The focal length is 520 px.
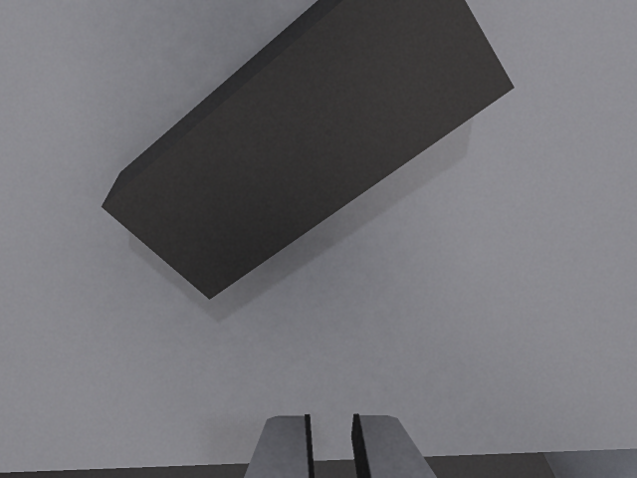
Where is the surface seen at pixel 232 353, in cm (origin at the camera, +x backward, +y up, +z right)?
(-27.5, -6.1, -4.6)

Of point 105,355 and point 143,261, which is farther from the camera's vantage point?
point 105,355

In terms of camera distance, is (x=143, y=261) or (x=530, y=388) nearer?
(x=143, y=261)

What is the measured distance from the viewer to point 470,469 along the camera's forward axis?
1692mm

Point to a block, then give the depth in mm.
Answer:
(305, 131), 180 mm

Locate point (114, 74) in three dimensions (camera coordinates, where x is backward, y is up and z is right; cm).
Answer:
(-19.2, 6.3, -7.8)

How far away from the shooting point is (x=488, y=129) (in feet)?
0.72

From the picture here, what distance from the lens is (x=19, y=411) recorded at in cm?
28.6

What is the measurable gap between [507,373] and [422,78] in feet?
0.64

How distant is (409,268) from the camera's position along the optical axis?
0.26 m

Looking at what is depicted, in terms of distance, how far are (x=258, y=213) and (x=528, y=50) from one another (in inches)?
4.74

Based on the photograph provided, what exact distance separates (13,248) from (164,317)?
0.254ft

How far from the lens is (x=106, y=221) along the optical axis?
0.740 ft

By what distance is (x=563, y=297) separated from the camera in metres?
0.27

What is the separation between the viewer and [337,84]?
0.17m

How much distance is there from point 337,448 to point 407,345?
0.09 meters

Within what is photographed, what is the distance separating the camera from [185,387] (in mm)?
287
